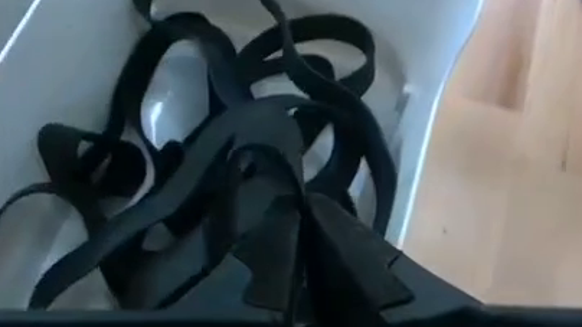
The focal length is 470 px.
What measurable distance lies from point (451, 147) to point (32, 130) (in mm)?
178

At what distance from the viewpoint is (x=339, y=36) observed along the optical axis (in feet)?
0.665

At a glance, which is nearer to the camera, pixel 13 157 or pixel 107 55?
pixel 13 157

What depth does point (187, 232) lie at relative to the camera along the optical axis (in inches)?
6.33

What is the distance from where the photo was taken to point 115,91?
20.5 cm

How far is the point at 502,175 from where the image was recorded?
0.719 ft

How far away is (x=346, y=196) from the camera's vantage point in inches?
6.95

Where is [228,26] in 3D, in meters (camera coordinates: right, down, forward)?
(-0.029, -0.063, 0.210)

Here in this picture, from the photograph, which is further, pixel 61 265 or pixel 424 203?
pixel 424 203

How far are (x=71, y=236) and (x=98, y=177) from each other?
0.088ft

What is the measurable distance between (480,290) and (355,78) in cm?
10.3

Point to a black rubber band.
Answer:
(110,232)

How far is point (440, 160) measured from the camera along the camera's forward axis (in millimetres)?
220

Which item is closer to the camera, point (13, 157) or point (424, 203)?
point (13, 157)

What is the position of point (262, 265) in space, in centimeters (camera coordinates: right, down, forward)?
(-0.4, 1.5, 7.0)

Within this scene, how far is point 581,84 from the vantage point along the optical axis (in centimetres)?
23.5

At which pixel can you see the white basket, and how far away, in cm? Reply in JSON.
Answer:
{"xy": [431, 45], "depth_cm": 18.2}

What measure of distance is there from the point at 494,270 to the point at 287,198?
0.457ft

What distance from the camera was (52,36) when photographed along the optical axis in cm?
15.4
